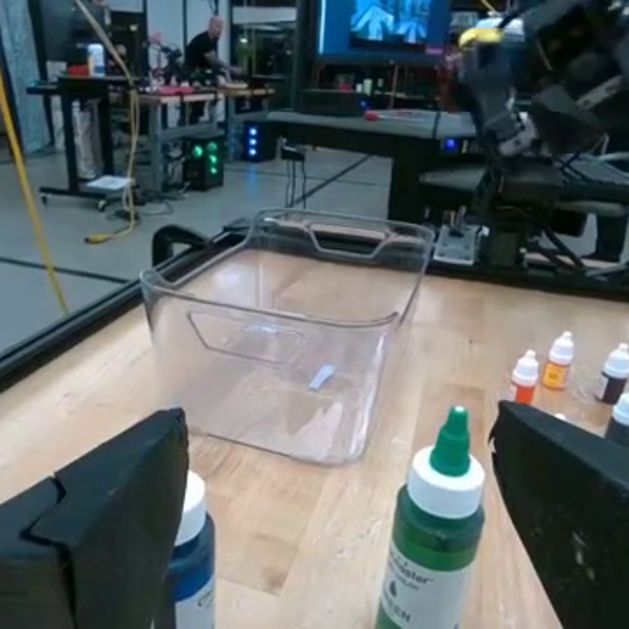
To get the green bottle at (441, 516) out of the picture by the shortest sideways route, do I slide it left or right?
A) left
B) right
-> B
Counting sideways only, which of the blue-capped bottle at (193, 549) or the green bottle at (441, 516) sits farther from the right side of the frame?
A) the green bottle
B) the blue-capped bottle
-> B
If the camera pans steadily, which direction, right or left, makes the blue-capped bottle at (193, 549) drop out of view soonest?
A) right
B) left
-> A
